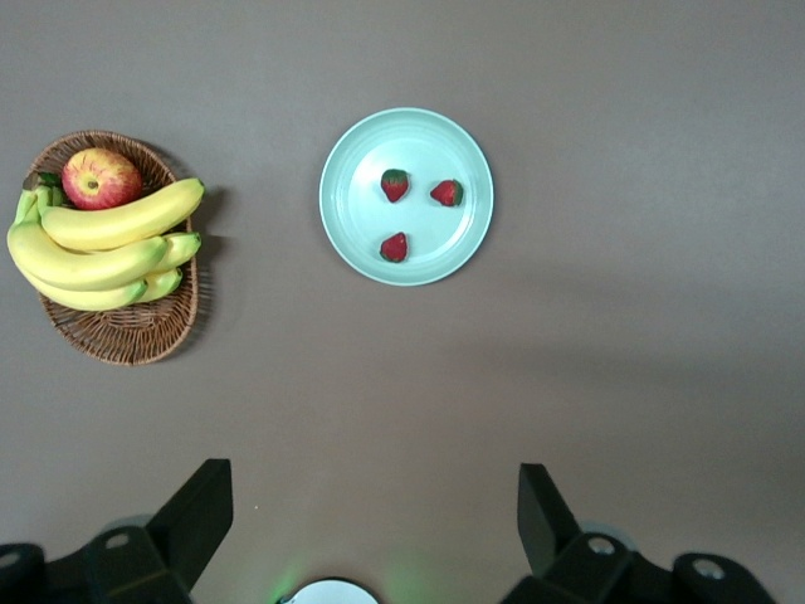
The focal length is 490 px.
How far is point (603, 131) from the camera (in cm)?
55.3
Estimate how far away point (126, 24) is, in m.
0.549
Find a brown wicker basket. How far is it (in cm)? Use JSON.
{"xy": [125, 339], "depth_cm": 61.8}
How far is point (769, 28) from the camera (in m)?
0.523
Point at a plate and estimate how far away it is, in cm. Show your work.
Position in the image: (352, 189)
Endpoints: (327, 157), (485, 236)
Span in the image = sqrt((485 - 327)^2 + (236 - 157)^2) = 177 px
True span: about 20.0 cm
Depth = focal length * true span / span in the image = 490 * 20.0 / 177 = 55.4 cm
